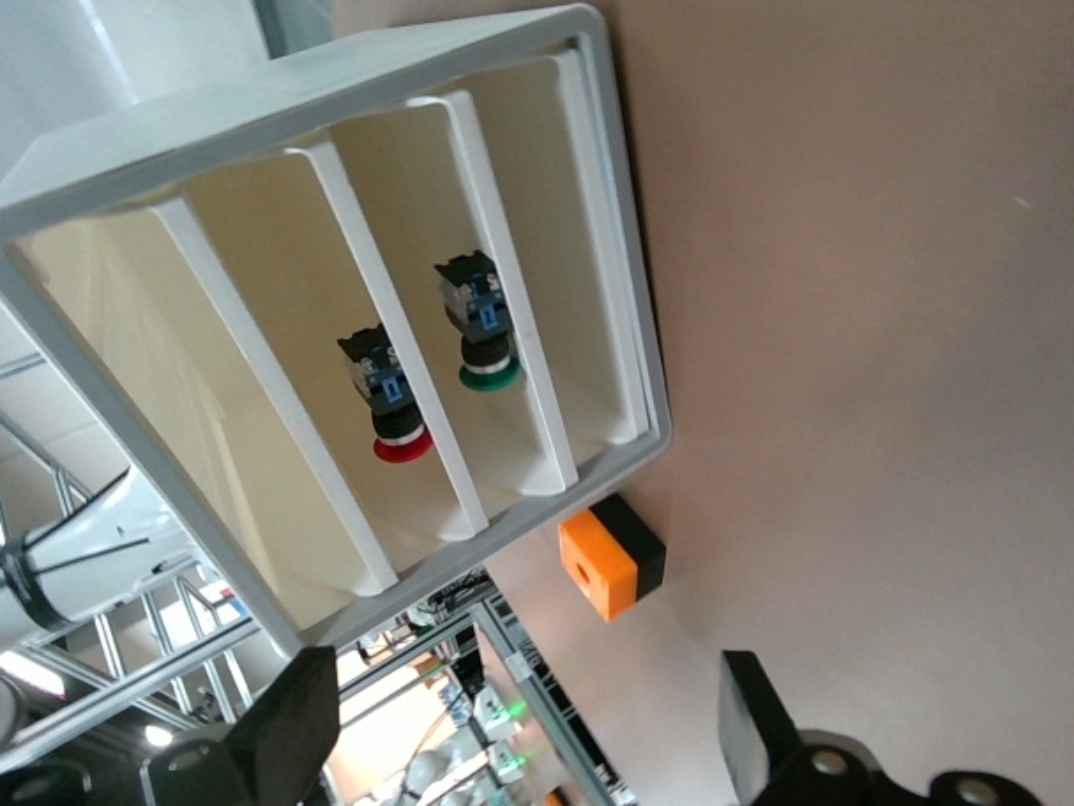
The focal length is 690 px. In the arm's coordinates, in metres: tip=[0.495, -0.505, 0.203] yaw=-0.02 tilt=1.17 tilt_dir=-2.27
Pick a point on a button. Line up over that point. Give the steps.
Button: at (385, 398)
Spot straight below the gripper: (1030, 344)
Error right in the image ≈ -0.223 m
Error up in the image ≈ -0.119 m
Image right, in the arm's axes = (cos(yaw), sin(yaw)) = (cos(-0.02), sin(-0.02)) = (1.000, -0.020)
Image up, in the arm's axes = (-sin(yaw), cos(yaw)) = (0.020, 1.000)
Move = error right · image right + error up · image up = -0.223 · (1.000, -0.020) + (-0.119) · (0.020, 1.000) = (-0.225, -0.115) m
Goal = tip + move = (0.495, -0.505) + (-0.225, -0.115) = (0.270, -0.620) m
Length of the move = √((-0.225)² + (-0.115)²) = 0.253 m
Already lined up (within 0.02 m)? 0.253 ≥ 0.02, so no
